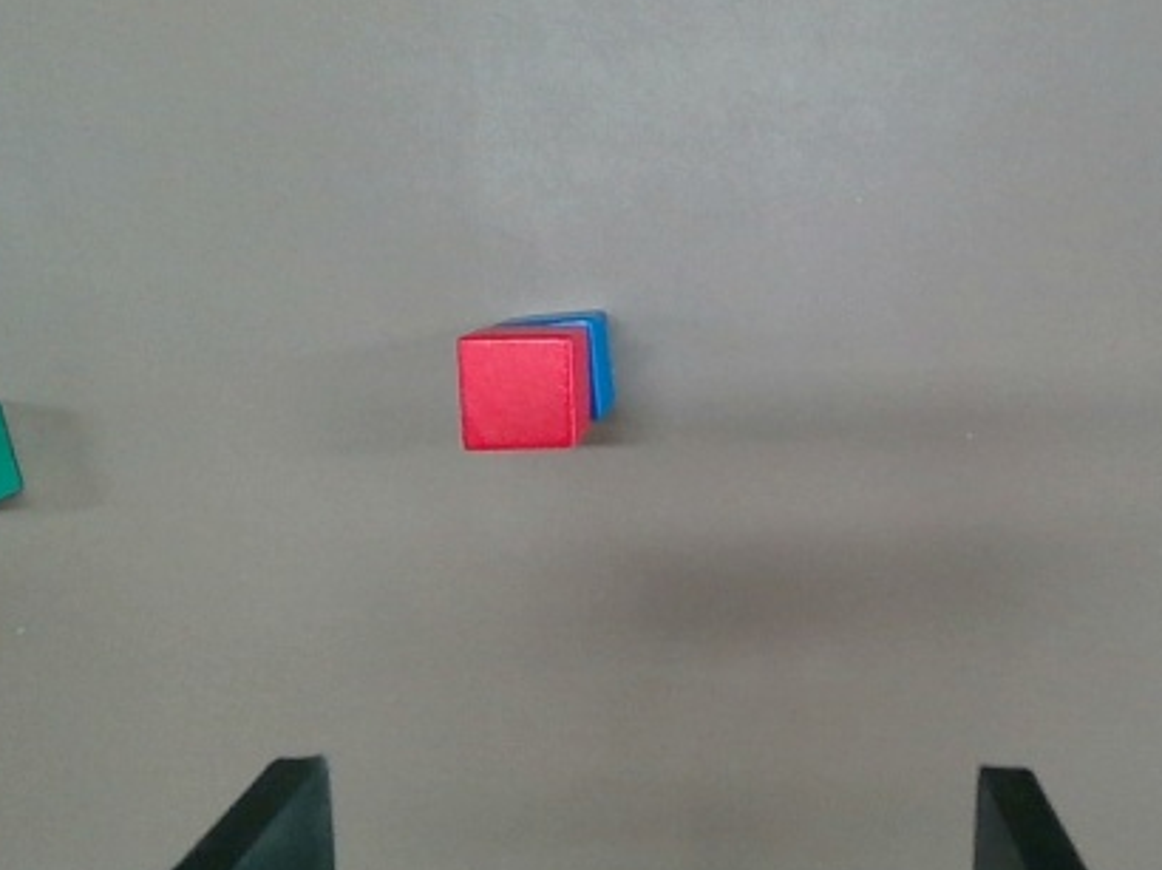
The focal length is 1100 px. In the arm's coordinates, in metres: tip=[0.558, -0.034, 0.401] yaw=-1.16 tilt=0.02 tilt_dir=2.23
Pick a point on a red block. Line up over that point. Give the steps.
Red block: at (517, 389)
Where the gripper would land: (724, 410)
Gap right in the picture ≈ -0.084 m
Gap up in the picture ≈ 0.025 m
Picture right, in the arm's axes = (cos(yaw), sin(yaw)) = (cos(-1.16), sin(-1.16)) = (0.399, -0.917)
Picture up, in the arm's axes = (-sin(yaw), cos(yaw)) = (0.917, 0.399)
Move = gap right × picture right + gap up × picture up = -0.084 × (0.399, -0.917) + 0.025 × (0.917, 0.399) = (-0.011, 0.087) m
Goal = tip + move = (0.558, -0.034) + (-0.011, 0.087) = (0.547, 0.053) m
Length of the move = √((-0.011)² + 0.087²) = 0.088 m
Lined up before moving (within 0.02 m)? 0.088 ≥ 0.02, so no
